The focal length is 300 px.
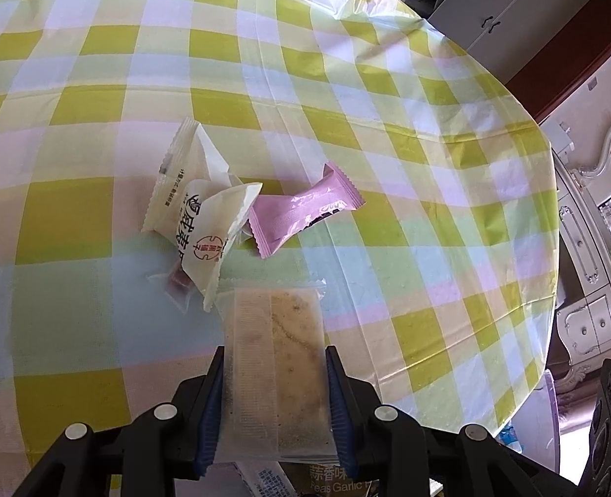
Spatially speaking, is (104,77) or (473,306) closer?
(104,77)

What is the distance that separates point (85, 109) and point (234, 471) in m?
0.254

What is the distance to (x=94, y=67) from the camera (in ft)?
0.610

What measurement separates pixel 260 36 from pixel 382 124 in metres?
0.185

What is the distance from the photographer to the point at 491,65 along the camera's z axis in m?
1.363

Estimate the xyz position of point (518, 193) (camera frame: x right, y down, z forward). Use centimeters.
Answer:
(30.7, -8.7, 35.3)

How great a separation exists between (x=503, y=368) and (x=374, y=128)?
30.3cm

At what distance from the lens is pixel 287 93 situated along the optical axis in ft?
0.942

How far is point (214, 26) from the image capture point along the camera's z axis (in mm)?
272

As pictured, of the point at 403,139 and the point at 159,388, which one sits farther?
the point at 403,139

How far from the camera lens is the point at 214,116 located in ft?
0.723

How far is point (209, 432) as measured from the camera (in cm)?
6.9

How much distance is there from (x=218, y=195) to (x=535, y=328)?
0.450m

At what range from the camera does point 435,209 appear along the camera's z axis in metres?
0.318

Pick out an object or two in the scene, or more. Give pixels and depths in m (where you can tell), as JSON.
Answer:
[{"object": "clear-wrapped beige cracker packet", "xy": [276, 377]}, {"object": "pink wrapped bar", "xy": [306, 215], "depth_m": 0.182}, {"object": "green garlic pea bag", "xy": [335, 483], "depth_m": 0.107}, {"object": "checked desk", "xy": [30, 210], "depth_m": 0.116}, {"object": "small clear-wrapped dark candy", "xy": [176, 282]}, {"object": "small white printed sweet", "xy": [271, 488], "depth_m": 0.097}]

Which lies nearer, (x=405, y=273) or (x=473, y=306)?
(x=405, y=273)

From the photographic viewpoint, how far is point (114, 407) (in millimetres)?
99

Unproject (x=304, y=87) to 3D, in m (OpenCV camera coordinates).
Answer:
(0.003, -0.182, 0.308)
